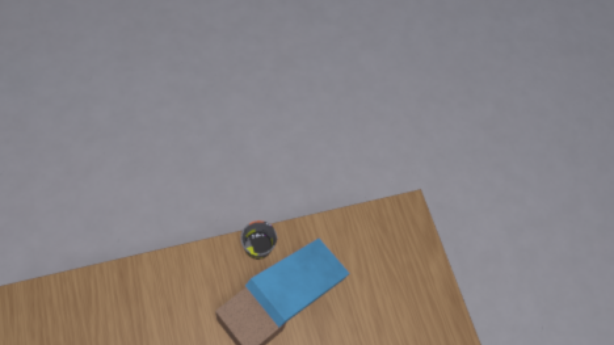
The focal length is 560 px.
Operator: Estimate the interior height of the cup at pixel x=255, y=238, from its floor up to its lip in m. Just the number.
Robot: 0.05
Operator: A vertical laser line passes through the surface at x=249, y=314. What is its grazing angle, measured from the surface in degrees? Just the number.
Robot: 90
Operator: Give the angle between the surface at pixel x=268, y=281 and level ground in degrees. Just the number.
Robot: 31
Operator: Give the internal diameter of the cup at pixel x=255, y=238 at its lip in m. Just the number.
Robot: 0.06
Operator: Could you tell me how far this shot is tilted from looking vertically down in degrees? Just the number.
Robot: 26
